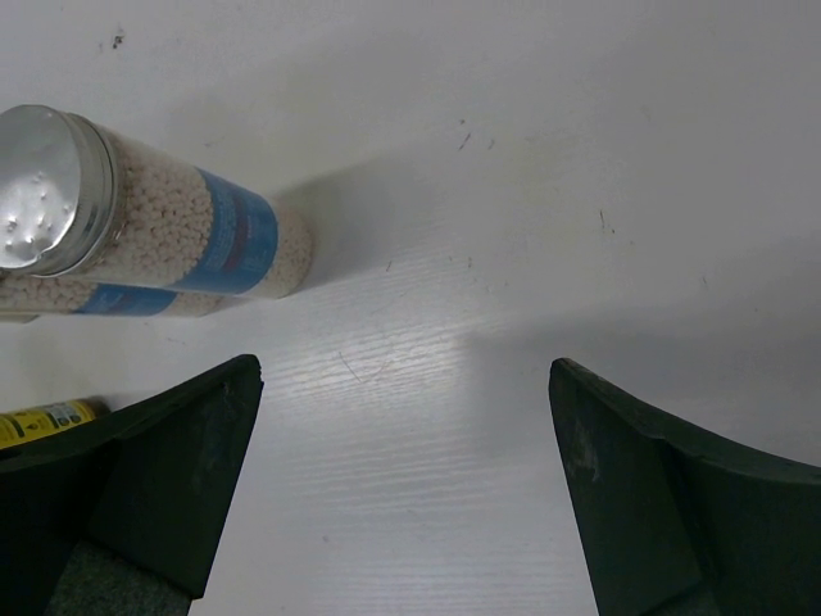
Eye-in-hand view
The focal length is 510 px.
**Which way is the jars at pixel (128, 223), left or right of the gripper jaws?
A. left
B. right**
A

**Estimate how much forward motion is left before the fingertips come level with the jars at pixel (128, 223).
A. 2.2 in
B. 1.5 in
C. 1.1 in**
A

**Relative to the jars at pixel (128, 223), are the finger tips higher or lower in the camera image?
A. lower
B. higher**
A

